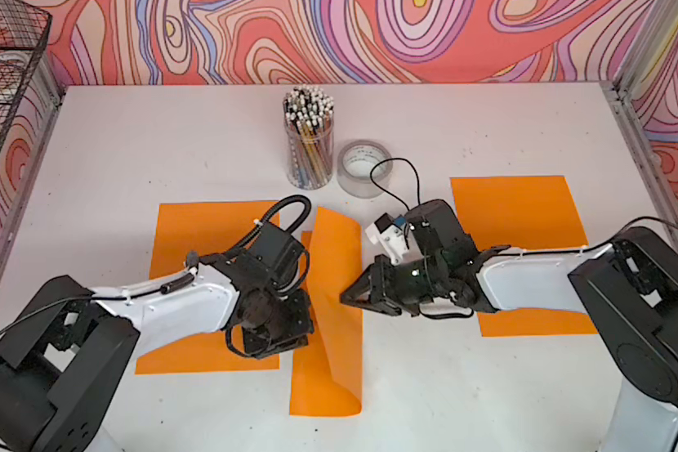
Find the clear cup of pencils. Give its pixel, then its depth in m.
(308, 111), 0.947 m
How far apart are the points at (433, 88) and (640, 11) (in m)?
0.415
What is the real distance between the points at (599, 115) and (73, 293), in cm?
107.1
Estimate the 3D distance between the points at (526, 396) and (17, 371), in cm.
67.8
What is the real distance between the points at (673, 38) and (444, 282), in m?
0.726
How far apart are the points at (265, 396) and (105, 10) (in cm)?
74.6
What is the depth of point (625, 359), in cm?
51.9
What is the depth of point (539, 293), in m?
0.626
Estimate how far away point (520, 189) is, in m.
1.075
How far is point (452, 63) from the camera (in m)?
1.235
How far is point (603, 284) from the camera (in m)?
0.517
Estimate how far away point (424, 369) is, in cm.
87.5
